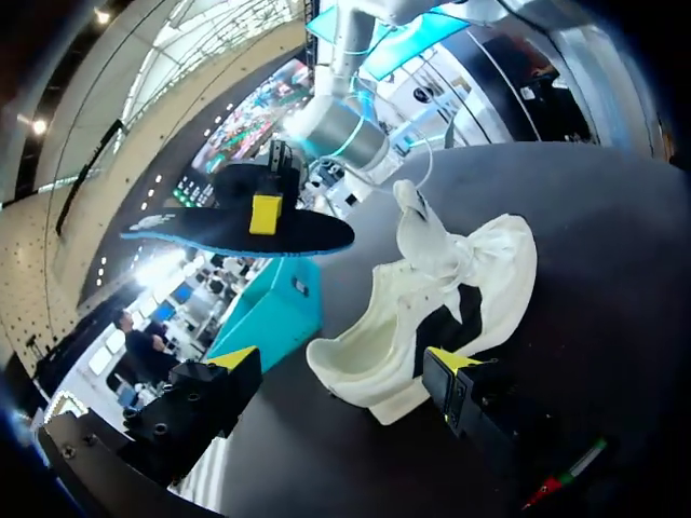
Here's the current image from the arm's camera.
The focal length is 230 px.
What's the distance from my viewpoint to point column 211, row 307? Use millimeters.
Approximately 5251 mm.
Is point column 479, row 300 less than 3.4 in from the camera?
No.
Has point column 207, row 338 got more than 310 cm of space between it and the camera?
Yes.
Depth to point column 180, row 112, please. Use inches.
The camera is 134.3 in from point column 180, row 112.
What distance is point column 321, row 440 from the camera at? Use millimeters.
Roughly 247 mm from the viewpoint.
